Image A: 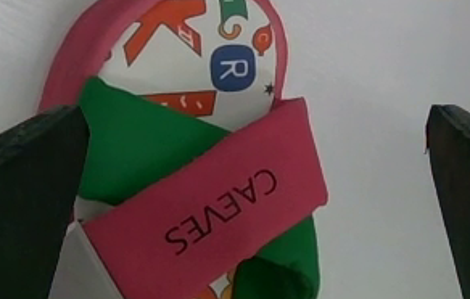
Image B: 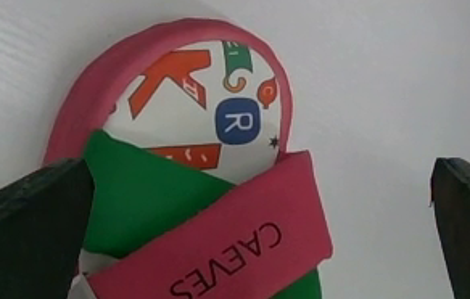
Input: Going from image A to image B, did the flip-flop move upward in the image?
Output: no
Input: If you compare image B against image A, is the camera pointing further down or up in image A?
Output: down
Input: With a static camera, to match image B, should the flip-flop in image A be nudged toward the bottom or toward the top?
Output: toward the bottom
